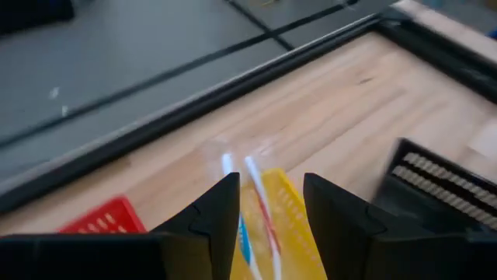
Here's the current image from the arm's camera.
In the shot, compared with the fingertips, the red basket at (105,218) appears lower.
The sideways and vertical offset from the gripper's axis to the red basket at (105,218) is 13 cm left and 8 cm down.
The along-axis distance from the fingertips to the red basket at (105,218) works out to 8 cm.
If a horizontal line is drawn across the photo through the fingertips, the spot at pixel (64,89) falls above it.
